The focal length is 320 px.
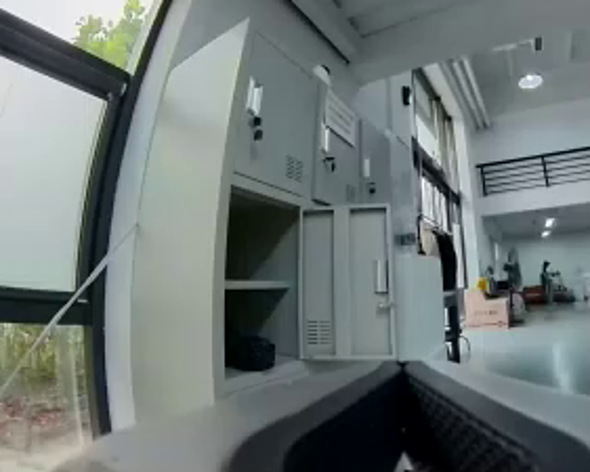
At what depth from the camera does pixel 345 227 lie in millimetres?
850

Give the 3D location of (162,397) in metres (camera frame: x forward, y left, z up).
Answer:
(0.782, 0.344, -0.403)

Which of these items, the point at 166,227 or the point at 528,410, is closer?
the point at 528,410

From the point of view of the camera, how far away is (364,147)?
120.4 centimetres

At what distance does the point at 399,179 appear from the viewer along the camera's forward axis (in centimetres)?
149.5

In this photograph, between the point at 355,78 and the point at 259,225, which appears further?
the point at 355,78

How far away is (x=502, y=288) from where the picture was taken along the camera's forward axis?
4064 millimetres

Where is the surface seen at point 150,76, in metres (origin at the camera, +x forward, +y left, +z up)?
(1.198, 0.613, 0.615)

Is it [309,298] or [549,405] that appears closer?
[549,405]

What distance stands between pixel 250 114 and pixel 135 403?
874mm

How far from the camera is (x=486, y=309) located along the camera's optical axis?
3755 millimetres

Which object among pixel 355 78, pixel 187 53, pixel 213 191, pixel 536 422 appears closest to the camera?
pixel 536 422

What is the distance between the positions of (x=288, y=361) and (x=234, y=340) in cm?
15.0

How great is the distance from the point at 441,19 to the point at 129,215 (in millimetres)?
2035

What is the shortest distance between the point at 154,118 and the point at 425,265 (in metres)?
1.311

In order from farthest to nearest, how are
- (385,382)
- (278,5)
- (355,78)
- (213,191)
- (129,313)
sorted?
(355,78), (278,5), (129,313), (213,191), (385,382)

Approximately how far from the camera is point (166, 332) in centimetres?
78.5

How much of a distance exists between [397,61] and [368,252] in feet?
5.430

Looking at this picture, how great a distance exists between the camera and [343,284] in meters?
0.831

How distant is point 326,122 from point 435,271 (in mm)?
1041

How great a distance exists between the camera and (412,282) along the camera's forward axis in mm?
1317

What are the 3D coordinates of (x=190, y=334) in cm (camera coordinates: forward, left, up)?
(71.3, 23.4, -21.6)

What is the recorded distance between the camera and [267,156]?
81.1 cm
